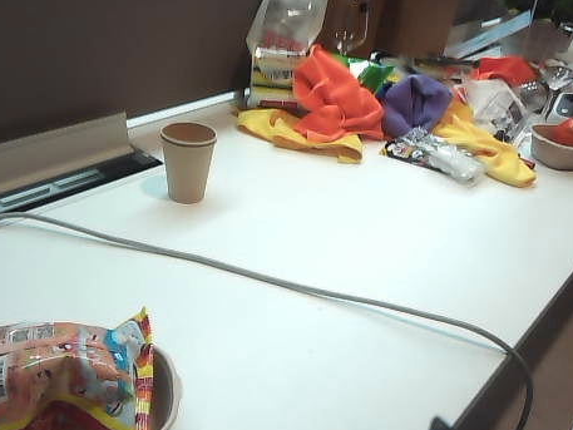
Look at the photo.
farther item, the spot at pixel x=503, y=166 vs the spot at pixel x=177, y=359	the spot at pixel x=503, y=166
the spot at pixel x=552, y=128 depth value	43.4 in
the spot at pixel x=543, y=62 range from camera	56.0 in
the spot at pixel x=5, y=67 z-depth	29.8 in
